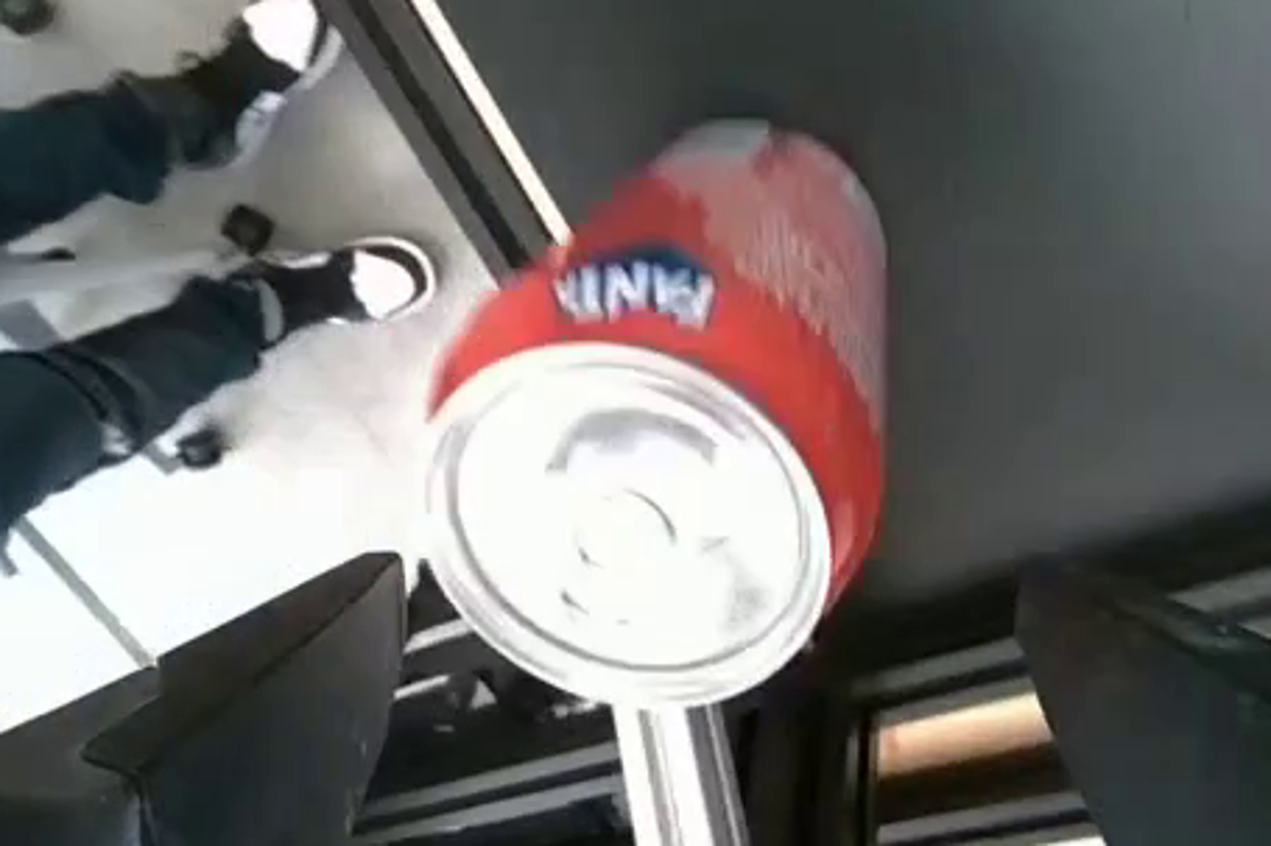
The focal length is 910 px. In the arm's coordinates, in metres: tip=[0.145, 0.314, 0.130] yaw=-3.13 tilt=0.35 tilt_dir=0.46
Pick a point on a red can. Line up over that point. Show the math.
Red can: at (680, 411)
Spot straight below the gripper: (722, 582)
Gap right in the image: about -0.006 m
Gap up in the image: about 0.022 m
Image right, in the arm's axes = (cos(yaw), sin(yaw)) = (cos(-3.13), sin(-3.13)) = (-1.000, -0.012)
Image up, in the arm's axes = (-sin(yaw), cos(yaw)) = (0.012, -1.000)
Move = gap right * image right + gap up * image up = -0.006 * (-1.000, -0.012) + 0.022 * (0.012, -1.000) = (0.006, -0.022) m
Target = tip + move = (0.145, 0.314) + (0.006, -0.022) = (0.151, 0.292) m
Length of the move = sqrt(0.006^2 + (-0.022)^2) = 0.023 m
Already lined up (within 0.02 m)? 0.023 >= 0.02, so no
